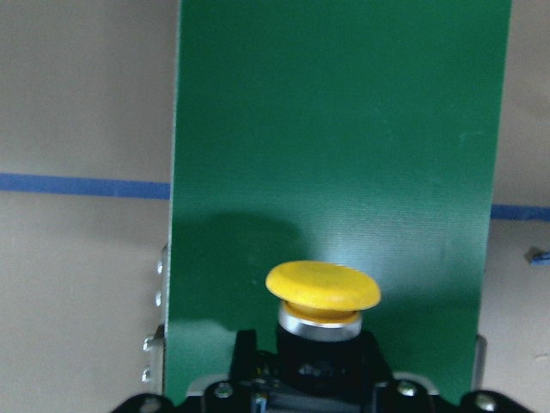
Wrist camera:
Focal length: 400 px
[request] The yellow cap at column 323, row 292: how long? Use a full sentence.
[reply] The span of the yellow cap at column 323, row 292 along its longest direction is 41 mm.
